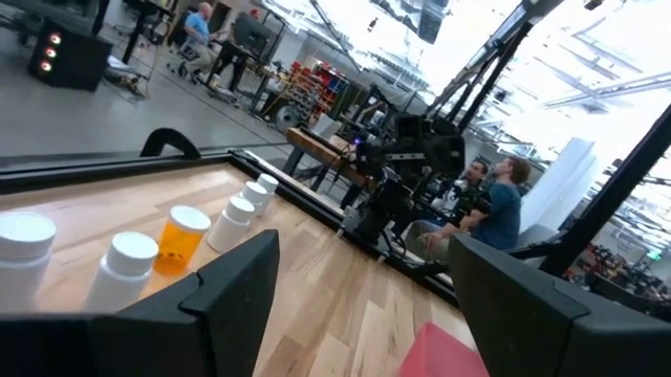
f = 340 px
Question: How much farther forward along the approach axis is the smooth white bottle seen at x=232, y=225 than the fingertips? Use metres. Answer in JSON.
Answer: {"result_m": 0.309}

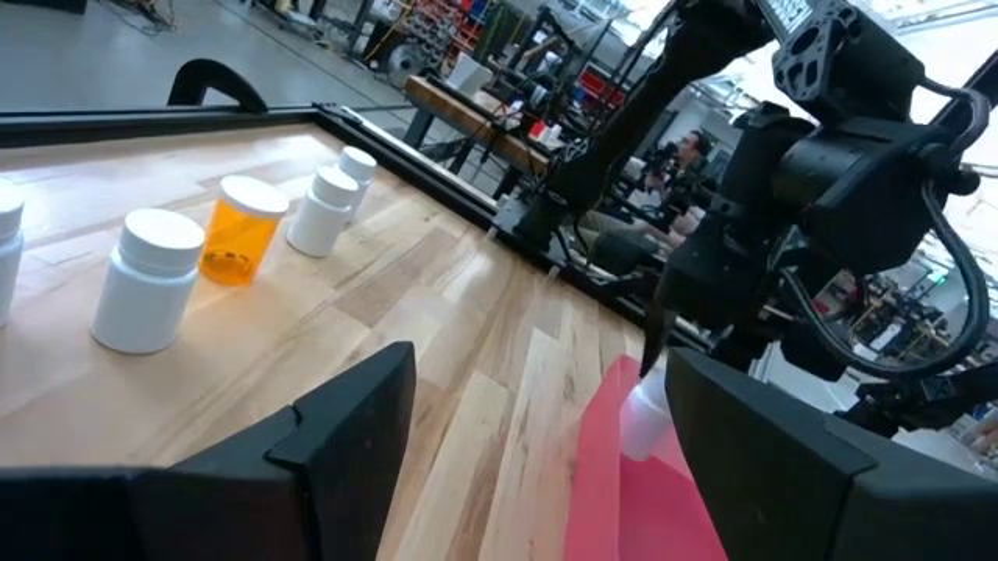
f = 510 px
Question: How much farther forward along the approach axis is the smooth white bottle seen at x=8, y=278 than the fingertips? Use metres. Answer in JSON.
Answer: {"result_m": 0.118}

